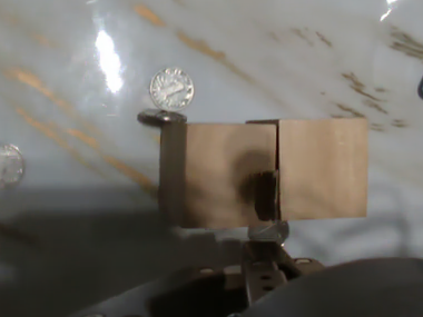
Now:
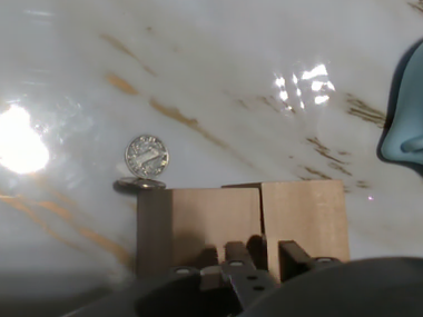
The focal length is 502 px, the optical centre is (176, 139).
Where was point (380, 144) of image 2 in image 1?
[422, 81]
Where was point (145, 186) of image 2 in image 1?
[166, 119]
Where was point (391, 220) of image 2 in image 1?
out of view
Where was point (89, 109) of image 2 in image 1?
[116, 41]
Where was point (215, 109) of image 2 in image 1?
[244, 42]
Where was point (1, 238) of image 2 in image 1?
[34, 162]
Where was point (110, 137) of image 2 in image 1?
[136, 69]
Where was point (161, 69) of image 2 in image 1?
[190, 0]
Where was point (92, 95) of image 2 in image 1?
[119, 27]
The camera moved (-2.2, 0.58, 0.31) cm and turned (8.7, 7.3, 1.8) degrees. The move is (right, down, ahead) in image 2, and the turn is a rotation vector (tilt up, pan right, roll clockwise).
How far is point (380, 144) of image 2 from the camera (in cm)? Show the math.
Match in image 1: (422, 81)
Lens distortion: small
Corrected for the turn = (422, 81) rotated by (-8.7, -7.3, -1.8) degrees = (345, 152)
Parallax in x = 345 - 380 = -35 px
Pixels from centre = 345 - 176 = 169 px
Depth = (focal length * move right - pixels from centre * move ahead) / parallax = (502 * (-2.2) - 169 * 0.31) / (-35) = (-1104.4 - 52.39) / (-35) = -1156.79 / (-35) = 33.1 cm
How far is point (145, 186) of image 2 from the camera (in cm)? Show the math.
Match in image 1: (166, 119)
Lens distortion: small
Corrected for the turn = (166, 119) rotated by (-8.7, -7.3, -1.8) degrees = (102, 197)
Parallax in x = 102 - 145 = -43 px
Pixels from centre = 102 - 176 = -74 px
Depth = (focal length * move right - pixels from centre * move ahead) / parallax = (502 * (-2.2) - (-74) * 0.31) / (-43) = (-1104.4 - (-22.94)) / (-43) = -1081.46 / (-43) = 25.2 cm
